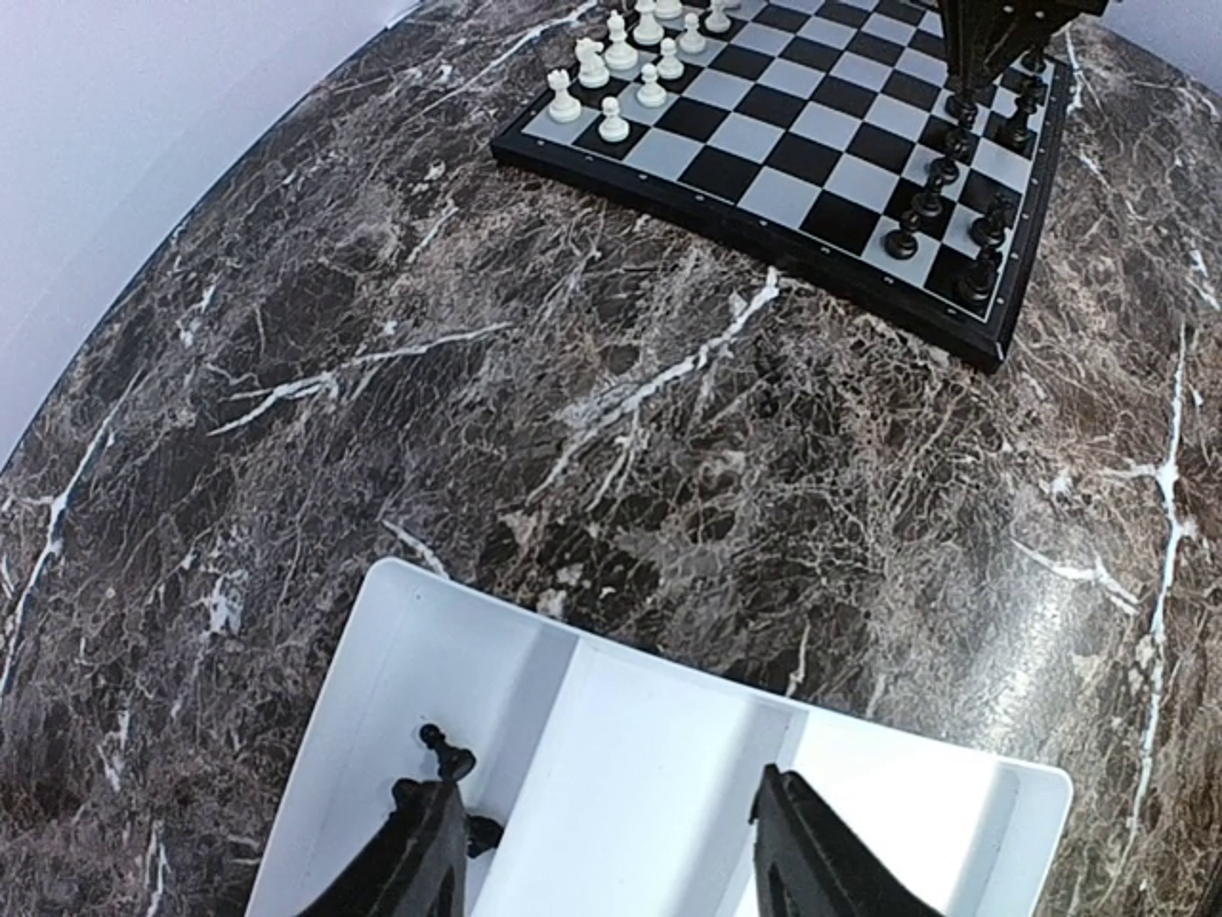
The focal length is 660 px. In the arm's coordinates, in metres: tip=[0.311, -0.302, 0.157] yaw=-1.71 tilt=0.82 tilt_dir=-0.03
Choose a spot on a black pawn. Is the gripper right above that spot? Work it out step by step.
Black pawn: at (455, 763)
Spot straight below the gripper: (654, 759)
Gap right in the picture ≈ -0.073 m
Gap up in the picture ≈ -0.002 m
Picture right, in the arm's axes = (cos(yaw), sin(yaw)) = (cos(-1.71), sin(-1.71)) = (-0.139, -0.990)
Picture up, in the arm's axes = (-sin(yaw), cos(yaw)) = (0.990, -0.139)
Move = gap right * picture right + gap up * picture up = -0.073 * (-0.139, -0.990) + (-0.002) * (0.990, -0.139) = (0.008, 0.073) m
Goal = tip + move = (0.311, -0.302) + (0.008, 0.073) = (0.319, -0.229) m
Distance to move = sqrt(0.008^2 + 0.073^2) = 0.073 m
Lined up (within 0.02 m)? 0.073 >= 0.02, so no
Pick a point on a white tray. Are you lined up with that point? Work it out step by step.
White tray: at (621, 755)
Spot straight below the gripper: (654, 759)
Gap right in the picture ≈ -0.012 m
Gap up in the picture ≈ 0.002 m
Picture right, in the arm's axes = (cos(yaw), sin(yaw)) = (cos(-1.71), sin(-1.71)) = (-0.139, -0.990)
Picture up, in the arm's axes = (-sin(yaw), cos(yaw)) = (0.990, -0.139)
Move = gap right * picture right + gap up * picture up = -0.012 * (-0.139, -0.990) + 0.002 * (0.990, -0.139) = (0.004, 0.012) m
Goal = tip + move = (0.311, -0.302) + (0.004, 0.012) = (0.315, -0.290) m
Distance to move = sqrt(0.004^2 + 0.012^2) = 0.013 m
Lined up (within 0.02 m)? 0.013 < 0.02, so yes
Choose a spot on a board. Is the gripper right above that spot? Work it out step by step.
Board: at (791, 144)
Spot straight below the gripper: (654, 759)
Gap right in the picture ≈ 0.085 m
Gap up in the picture ≈ 0.280 m
Picture right, in the arm's axes = (cos(yaw), sin(yaw)) = (cos(-1.71), sin(-1.71)) = (-0.139, -0.990)
Picture up, in the arm's axes = (-sin(yaw), cos(yaw)) = (0.990, -0.139)
Move = gap right * picture right + gap up * picture up = 0.085 * (-0.139, -0.990) + 0.280 * (0.990, -0.139) = (0.265, -0.123) m
Goal = tip + move = (0.311, -0.302) + (0.265, -0.123) = (0.576, -0.425) m
Distance to move = sqrt(0.265^2 + (-0.123)^2) = 0.292 m
Lined up (within 0.02 m)? 0.292 >= 0.02, so no
